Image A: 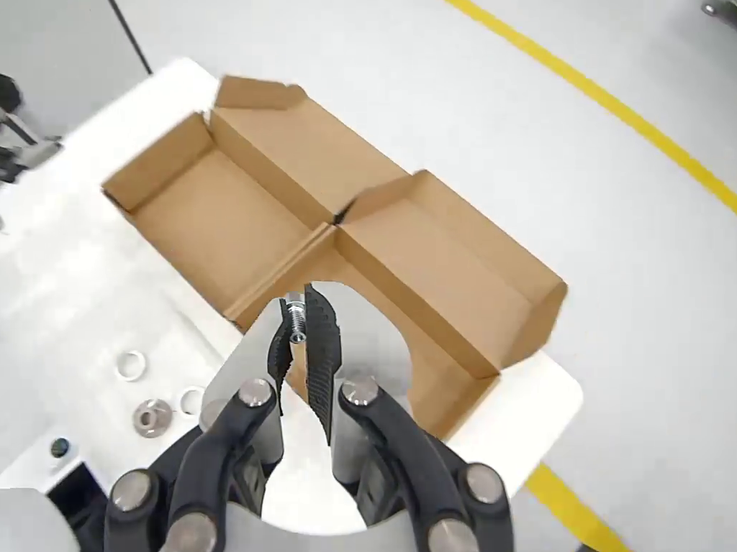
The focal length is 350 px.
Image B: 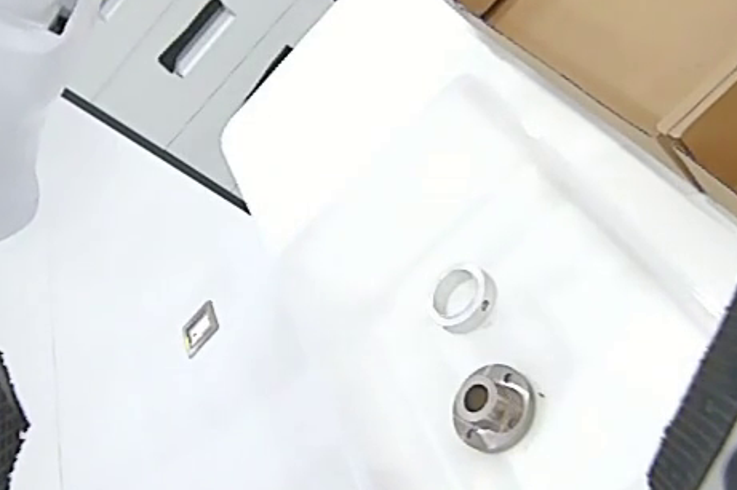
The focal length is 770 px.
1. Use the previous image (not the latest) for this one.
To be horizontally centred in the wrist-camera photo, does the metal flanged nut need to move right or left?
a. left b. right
b
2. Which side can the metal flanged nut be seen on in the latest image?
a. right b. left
a
